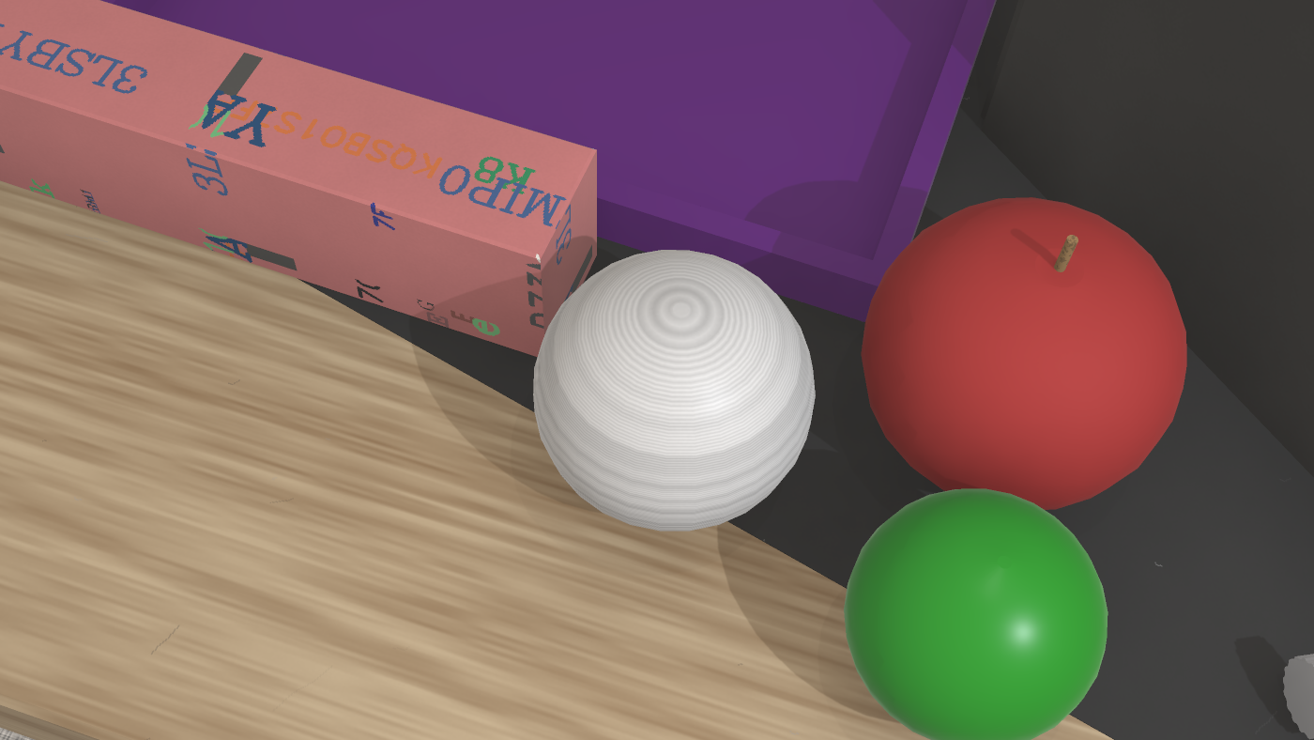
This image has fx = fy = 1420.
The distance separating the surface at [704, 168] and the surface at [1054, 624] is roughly 181 mm.
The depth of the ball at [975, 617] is 287 mm.
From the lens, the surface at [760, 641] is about 340 mm away.
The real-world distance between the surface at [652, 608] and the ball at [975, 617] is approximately 87 mm.
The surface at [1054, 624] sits 288 mm from the camera.
